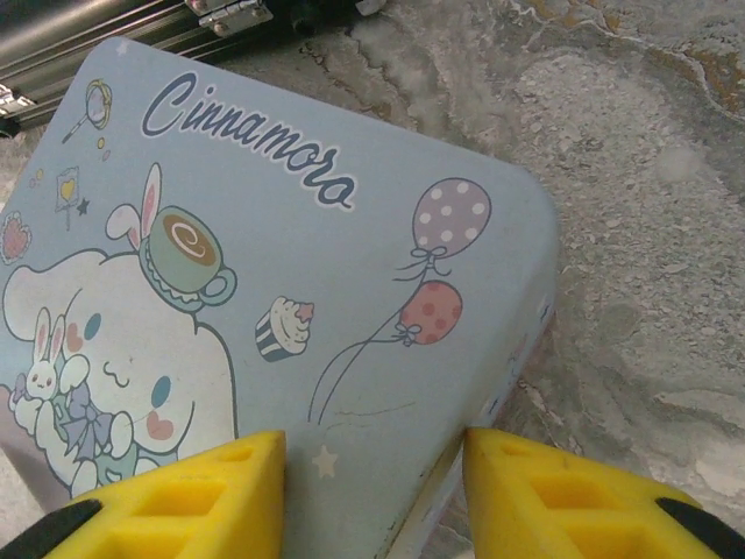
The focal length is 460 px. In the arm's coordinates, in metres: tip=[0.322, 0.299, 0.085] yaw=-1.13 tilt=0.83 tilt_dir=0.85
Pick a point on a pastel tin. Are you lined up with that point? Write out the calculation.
Pastel tin: at (239, 255)
Spot straight below the gripper: (379, 452)
Error right in the image ≈ -0.032 m
Error up in the image ≈ 0.045 m
Image right, in the arm's axes = (cos(yaw), sin(yaw)) = (cos(-1.13), sin(-1.13)) = (0.427, -0.904)
Image up, in the arm's axes = (-sin(yaw), cos(yaw)) = (0.904, 0.427)
Move = error right × image right + error up × image up = -0.032 × (0.427, -0.904) + 0.045 × (0.904, 0.427) = (0.027, 0.048) m
Goal = tip + move = (0.322, 0.299) + (0.027, 0.048) = (0.349, 0.347) m
Distance to move = √(0.027² + 0.048²) = 0.055 m
Lined up (within 0.02 m)? 0.055 ≥ 0.02, so no
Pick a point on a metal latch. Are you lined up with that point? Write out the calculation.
Metal latch: at (228, 18)
Spot straight below the gripper: (379, 452)
Error right in the image ≈ -0.081 m
Error up in the image ≈ 0.178 m
Image right, in the arm's axes = (cos(yaw), sin(yaw)) = (cos(-1.13), sin(-1.13)) = (0.427, -0.904)
Image up, in the arm's axes = (-sin(yaw), cos(yaw)) = (0.904, 0.427)
Move = error right × image right + error up × image up = -0.081 × (0.427, -0.904) + 0.178 × (0.904, 0.427) = (0.126, 0.149) m
Goal = tip + move = (0.322, 0.299) + (0.126, 0.149) = (0.448, 0.448) m
Distance to move = √(0.126² + 0.149²) = 0.195 m
Lined up (within 0.02 m)? 0.195 ≥ 0.02, so no
